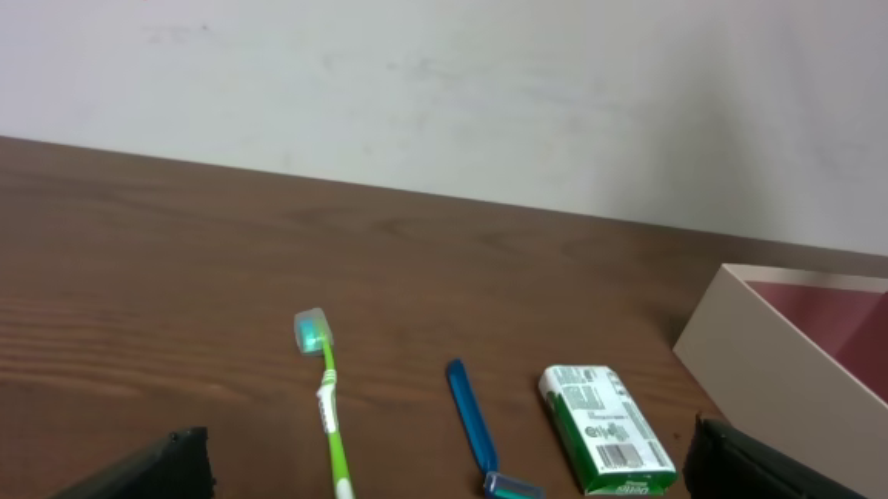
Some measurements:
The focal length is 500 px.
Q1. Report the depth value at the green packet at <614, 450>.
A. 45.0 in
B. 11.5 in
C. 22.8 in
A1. B.

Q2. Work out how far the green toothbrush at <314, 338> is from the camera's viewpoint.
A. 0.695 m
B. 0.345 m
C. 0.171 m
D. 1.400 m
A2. B.

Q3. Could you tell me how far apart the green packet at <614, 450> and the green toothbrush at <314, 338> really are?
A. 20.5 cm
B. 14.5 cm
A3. A.

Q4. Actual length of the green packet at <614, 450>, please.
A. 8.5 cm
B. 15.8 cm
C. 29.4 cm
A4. A.

